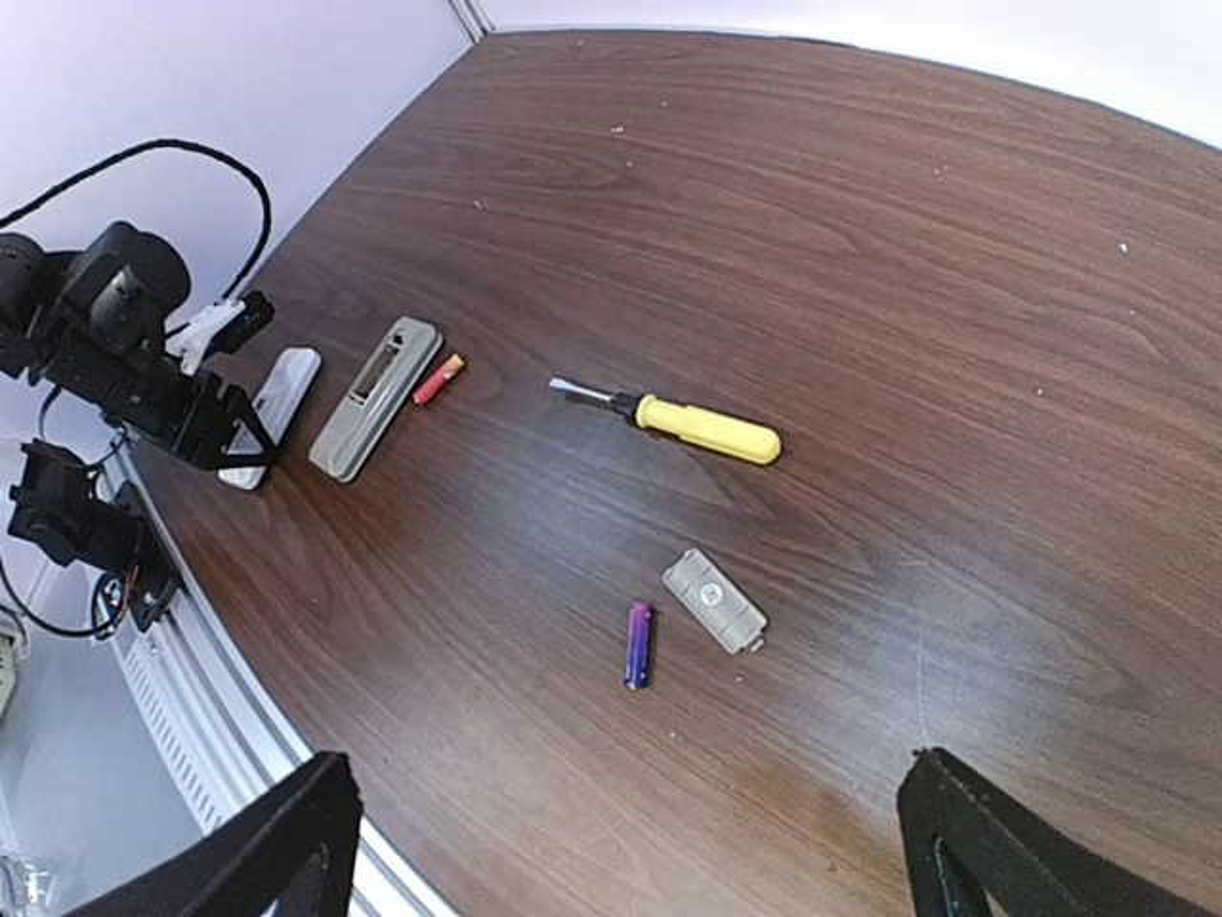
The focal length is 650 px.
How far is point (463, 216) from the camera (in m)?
0.538
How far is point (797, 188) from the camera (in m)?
0.422
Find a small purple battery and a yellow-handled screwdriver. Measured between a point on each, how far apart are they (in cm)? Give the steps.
Small purple battery: at (642, 616), depth ~ 32.0 cm
Yellow-handled screwdriver: at (736, 438), depth ~ 33.7 cm
Gap in the image plane ~ 10.2 cm
Depth gap = 33.7 - 32.0 = 1.7 cm
Straight-line distance = sqrt(gap in the image plane**2 + depth gap**2) = sqrt(10.2**2 + 1.7**2) = 10.3 cm
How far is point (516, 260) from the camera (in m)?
0.484
